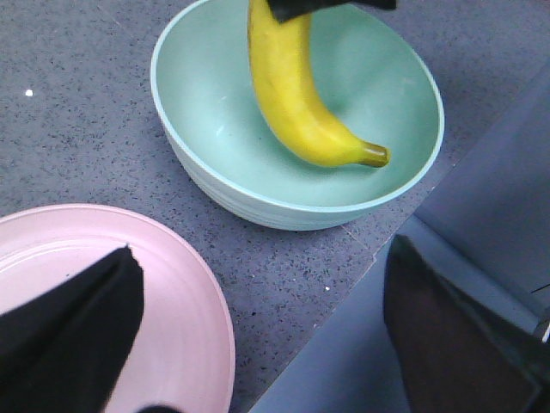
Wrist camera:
Operator: Compute the depth of point (282, 331) in camera coordinates. Report lengths in metres. Format: JSON
Robot: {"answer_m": 0.283}
Operator: Which of these is closer to the viewer: point (72, 183) or point (522, 50)? Format: JSON
Robot: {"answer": "point (72, 183)"}
Operator: Point (346, 91) or point (238, 397), farther from camera? Format: JSON
Robot: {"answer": "point (346, 91)"}
Operator: Need depth of point (49, 271) from the camera. Report lengths in metres. Format: JSON
Robot: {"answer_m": 0.271}
